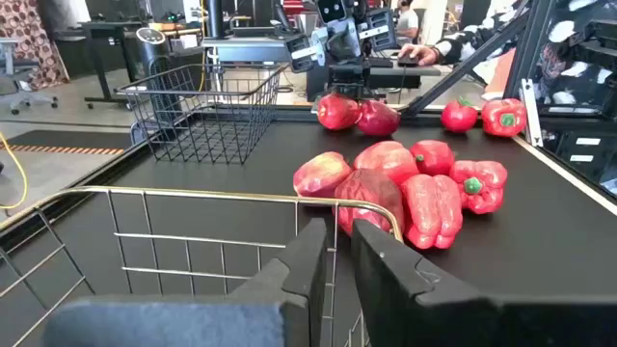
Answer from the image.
Measure the width of the wrinkled red bell pepper at (431, 193) from the image. A rough figure will do.
5 cm
Sanity check: how long is the wrinkled red bell pepper at (431, 193) really? A rough figure will do.
8 cm
Which one's nearer, the wrinkled red bell pepper at (431, 193) or the bright red bell pepper at (434, 154)?
The wrinkled red bell pepper
